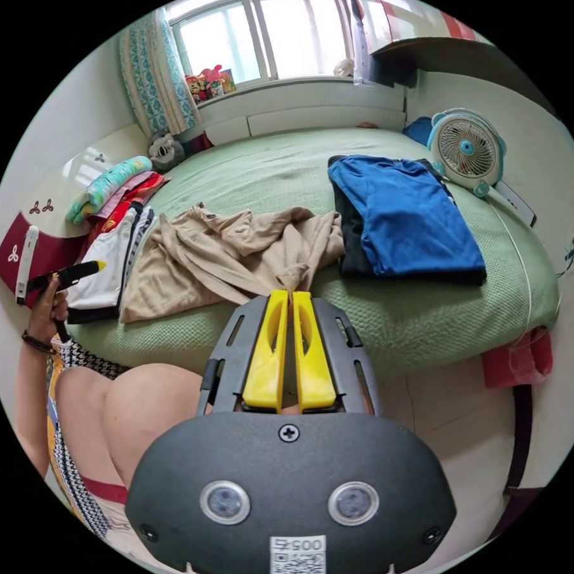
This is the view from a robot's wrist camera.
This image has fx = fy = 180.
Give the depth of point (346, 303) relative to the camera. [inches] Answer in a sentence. The distance between the lens and point (346, 303) is 11.0 inches.
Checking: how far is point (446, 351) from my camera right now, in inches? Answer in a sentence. From where the picture was taken, point (446, 351) is about 9.3 inches away.
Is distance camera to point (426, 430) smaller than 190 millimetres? No
